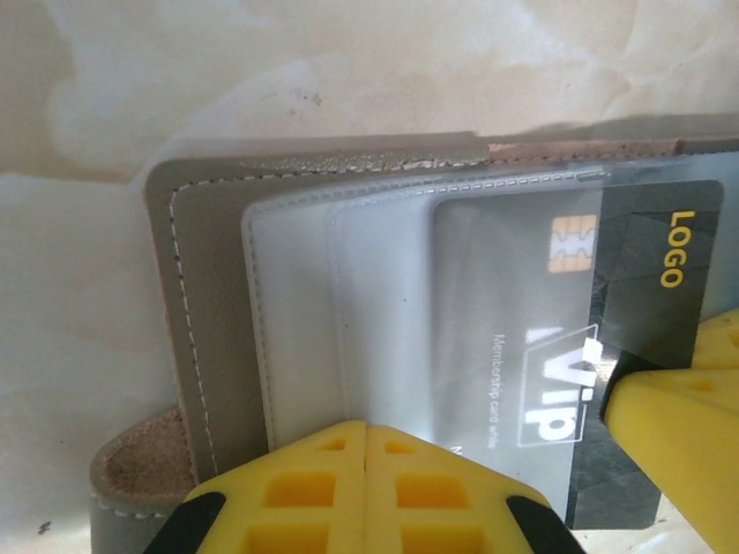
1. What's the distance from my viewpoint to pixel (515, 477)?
10.5cm
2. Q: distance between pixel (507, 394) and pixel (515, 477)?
2.4cm
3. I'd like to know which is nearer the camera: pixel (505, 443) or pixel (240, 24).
pixel (240, 24)
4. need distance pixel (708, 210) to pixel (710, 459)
4.7cm
